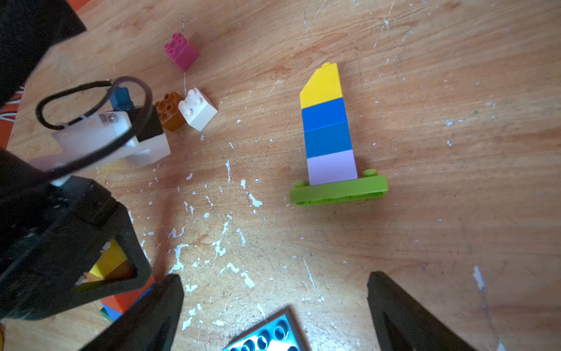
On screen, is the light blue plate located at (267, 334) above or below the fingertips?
Below
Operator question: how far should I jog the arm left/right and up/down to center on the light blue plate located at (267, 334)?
Left 6 millimeters, down 83 millimeters
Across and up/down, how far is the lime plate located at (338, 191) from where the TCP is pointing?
Right 42 millimeters, up 17 millimeters
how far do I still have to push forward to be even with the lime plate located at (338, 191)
Approx. 50 millimeters
